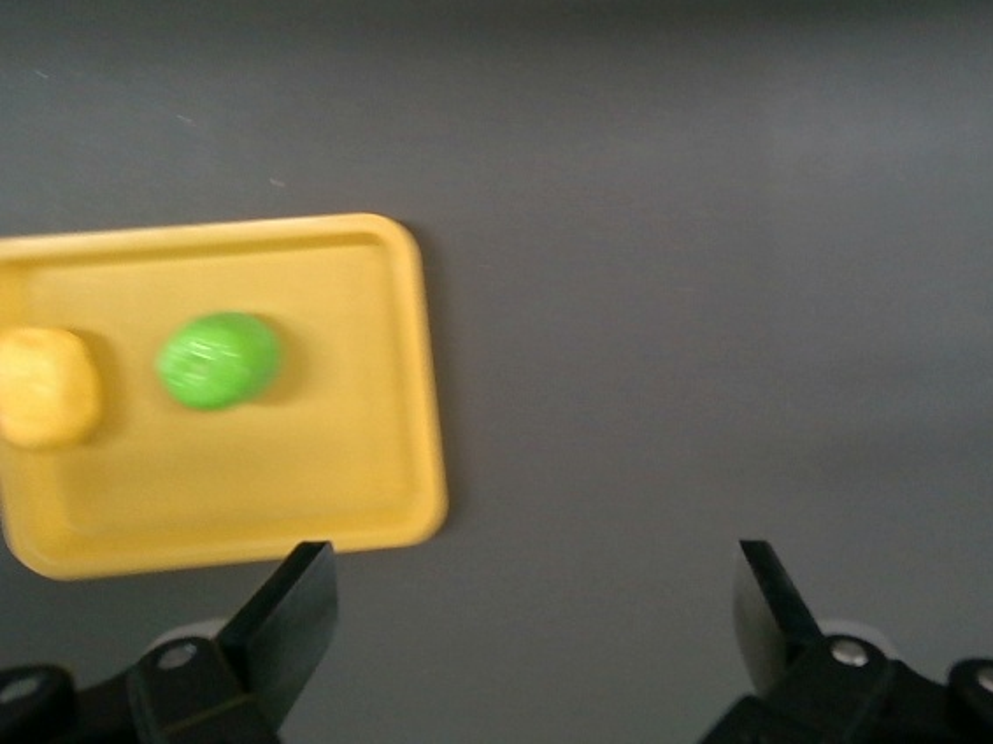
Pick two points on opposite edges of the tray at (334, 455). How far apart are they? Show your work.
Real size ≈ 26.9 cm
Opposite edges: (200, 226), (228, 562)
Apparent size = √((228 − 200)² + (562 − 226)²) = 337 px
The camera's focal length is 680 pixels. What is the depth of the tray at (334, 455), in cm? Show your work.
Depth = focal length × real size ÷ apparent size = 680 × 26.9 ÷ 337 = 54.3 cm
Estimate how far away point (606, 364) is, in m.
0.566
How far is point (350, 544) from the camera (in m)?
0.548
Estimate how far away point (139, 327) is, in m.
0.532
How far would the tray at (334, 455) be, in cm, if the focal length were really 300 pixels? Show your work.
Depth = focal length × real size ÷ apparent size = 300 × 26.9 ÷ 337 = 23.9 cm
